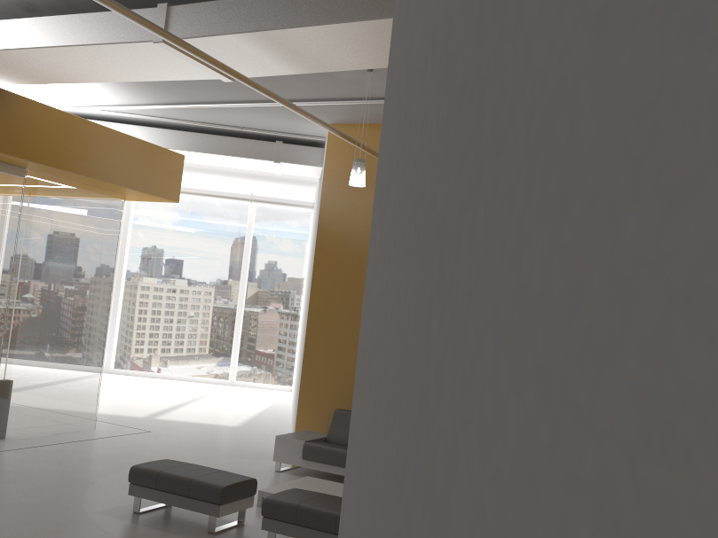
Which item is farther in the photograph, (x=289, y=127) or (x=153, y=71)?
(x=289, y=127)

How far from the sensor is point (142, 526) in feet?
21.7

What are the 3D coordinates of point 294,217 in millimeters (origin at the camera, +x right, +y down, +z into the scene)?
(-1542, -1226, 18693)

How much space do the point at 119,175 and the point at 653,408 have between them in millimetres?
10352

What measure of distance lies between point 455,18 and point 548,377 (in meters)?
0.86

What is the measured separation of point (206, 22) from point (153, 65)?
112 centimetres

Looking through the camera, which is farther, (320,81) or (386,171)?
(320,81)

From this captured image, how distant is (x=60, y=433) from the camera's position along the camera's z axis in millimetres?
10267

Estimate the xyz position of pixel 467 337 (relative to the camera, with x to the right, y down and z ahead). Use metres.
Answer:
(0.14, 0.09, 1.00)

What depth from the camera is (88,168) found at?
9.71 m

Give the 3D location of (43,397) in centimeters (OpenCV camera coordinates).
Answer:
(-401, 163, 997)

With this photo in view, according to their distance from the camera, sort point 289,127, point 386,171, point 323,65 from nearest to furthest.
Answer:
point 386,171, point 323,65, point 289,127

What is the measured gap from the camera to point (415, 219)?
1.57 meters

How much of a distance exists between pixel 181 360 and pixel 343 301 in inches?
355

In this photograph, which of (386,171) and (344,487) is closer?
(386,171)

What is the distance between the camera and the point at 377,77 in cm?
841

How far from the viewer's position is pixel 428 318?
1301 millimetres

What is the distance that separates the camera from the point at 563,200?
691 mm

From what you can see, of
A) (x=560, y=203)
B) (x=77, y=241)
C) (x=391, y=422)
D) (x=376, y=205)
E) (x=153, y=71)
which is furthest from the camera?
(x=77, y=241)

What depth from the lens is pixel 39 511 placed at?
6.70 m

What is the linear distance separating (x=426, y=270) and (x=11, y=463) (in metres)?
8.21

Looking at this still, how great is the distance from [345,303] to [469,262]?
367 inches

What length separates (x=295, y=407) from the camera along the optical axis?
11.5 meters
